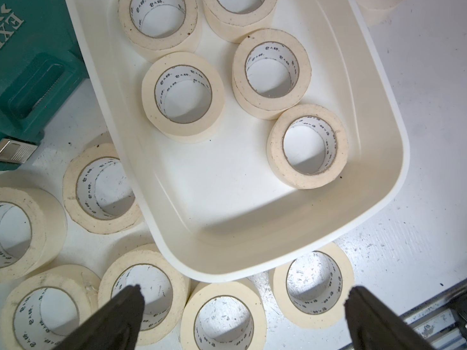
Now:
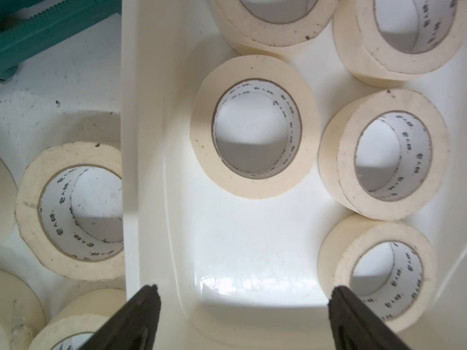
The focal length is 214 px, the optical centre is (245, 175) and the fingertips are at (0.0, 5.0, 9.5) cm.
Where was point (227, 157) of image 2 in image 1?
[174, 118]
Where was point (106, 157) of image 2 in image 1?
[105, 150]
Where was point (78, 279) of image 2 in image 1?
[113, 233]
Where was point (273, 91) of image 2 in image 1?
[186, 72]
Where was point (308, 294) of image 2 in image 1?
[274, 189]
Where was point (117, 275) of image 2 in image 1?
[137, 219]
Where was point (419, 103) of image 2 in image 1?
[271, 33]
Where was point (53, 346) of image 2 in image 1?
[113, 284]
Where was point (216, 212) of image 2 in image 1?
[187, 162]
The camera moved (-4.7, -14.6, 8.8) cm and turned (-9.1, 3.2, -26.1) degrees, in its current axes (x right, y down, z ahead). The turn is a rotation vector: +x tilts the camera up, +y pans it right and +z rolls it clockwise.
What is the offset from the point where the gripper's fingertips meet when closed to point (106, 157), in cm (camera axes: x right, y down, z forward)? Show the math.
Match in image 1: (105, 150)
Lens distortion: small
Corrected for the turn = (105, 150) rotated by (9.1, -3.2, 26.1) degrees = (115, 45)
Parallax in y = 45 - 157 = -112 px
Pixels from centre = 45 - 175 = -130 px
Depth = (focal length · move down - pixels from centre · move ahead) / parallax = (214 · (-14.6) - (-130) · 8.8) / (-112) = (-3124.4 - (-1144)) / (-112) = -1980.4 / (-112) = 17.7 cm
Right of the camera = (x - centre x) · depth / focal length = (106 - 245) · 17.7 / 214 = -11.5 cm
Down from the camera = (y - centre y) · depth / focal length = (157 - 175) · 17.7 / 214 = -1.5 cm
Offset = (right, down, depth) - fingertips = (-11.5, -1.5, 17.7) - (0.0, 5.0, 9.5) = (-11.5, -6.5, 8.2) cm
Would closing now pinch that exact spot? no
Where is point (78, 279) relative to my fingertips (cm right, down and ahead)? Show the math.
Match in image 1: (113, 233)
Lens distortion: small
Corrected for the turn = (113, 233) rotated by (9.1, -3.2, 26.1) degrees = (92, 133)
Parallax in y = 133 - 279 = -146 px
Pixels from centre = 133 - 175 = -42 px
Depth = (focal length · move down - pixels from centre · move ahead) / parallax = (214 · (-14.6) - (-42) · 8.8) / (-146) = (-3124.4 - (-369.6)) / (-146) = -2754.8 / (-146) = 18.9 cm
Right of the camera ≈ -14.8 cm
Down from the camera ≈ 8.5 cm
Offset = (right, down, depth) - fingertips = (-14.8, 8.5, 18.9) - (0.0, 5.0, 9.5) = (-14.8, 3.5, 9.4) cm
Would closing now pinch that exact spot? no
